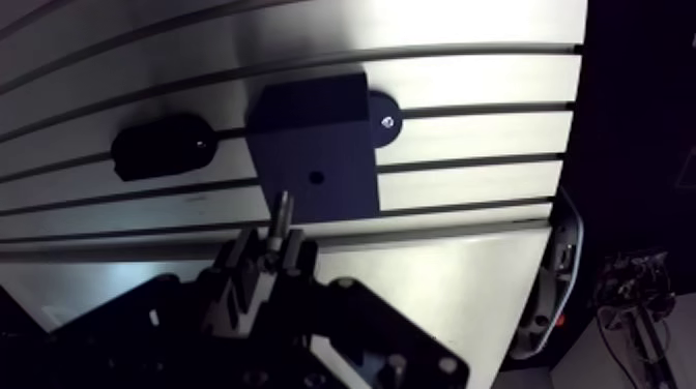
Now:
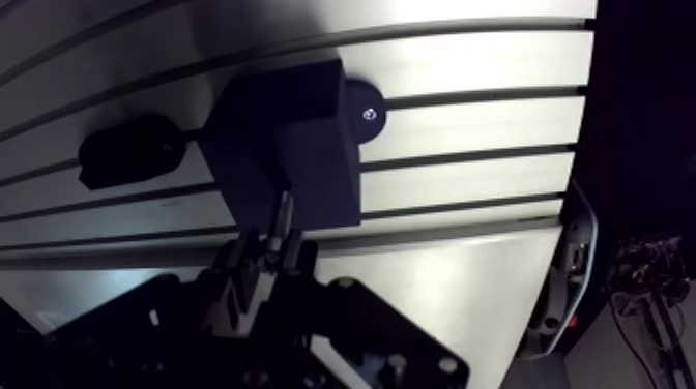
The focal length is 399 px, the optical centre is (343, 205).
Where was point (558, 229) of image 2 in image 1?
[548, 230]
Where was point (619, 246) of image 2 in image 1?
[606, 262]
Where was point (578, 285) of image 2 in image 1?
[566, 282]
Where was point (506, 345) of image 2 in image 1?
[499, 343]
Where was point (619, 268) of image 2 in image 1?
[606, 283]
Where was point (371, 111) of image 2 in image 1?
[389, 119]
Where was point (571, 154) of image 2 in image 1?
[559, 162]
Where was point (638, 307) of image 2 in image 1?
[624, 321]
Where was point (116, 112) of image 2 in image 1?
[153, 110]
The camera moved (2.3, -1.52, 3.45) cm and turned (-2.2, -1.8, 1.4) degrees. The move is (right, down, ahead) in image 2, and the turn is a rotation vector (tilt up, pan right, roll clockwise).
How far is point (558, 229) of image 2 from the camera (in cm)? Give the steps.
Same point in image 1: (548, 230)
Lens distortion: too large to triangulate
Estimated depth ~ 31.1 cm
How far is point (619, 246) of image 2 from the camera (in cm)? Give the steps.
Same point in image 1: (606, 262)
Lens distortion: too large to triangulate
Estimated depth ~ 167.9 cm
